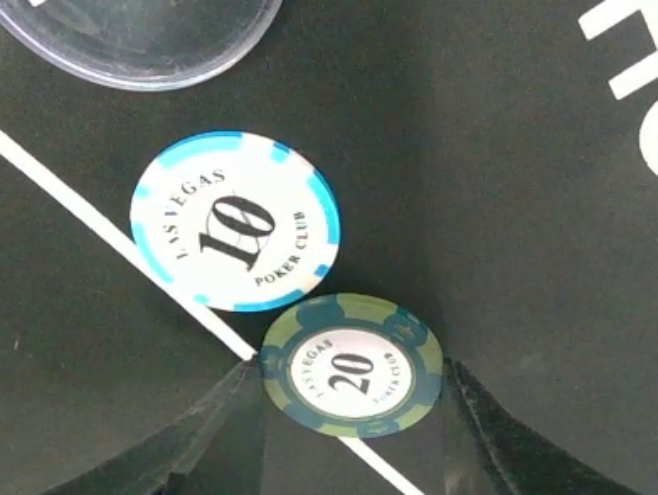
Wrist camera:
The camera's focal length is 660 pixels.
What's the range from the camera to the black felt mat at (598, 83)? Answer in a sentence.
The black felt mat at (598, 83) sits 114 mm from the camera.
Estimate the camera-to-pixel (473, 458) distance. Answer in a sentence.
The camera is separated from pixel (473, 458) by 98 mm.
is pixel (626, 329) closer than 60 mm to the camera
no
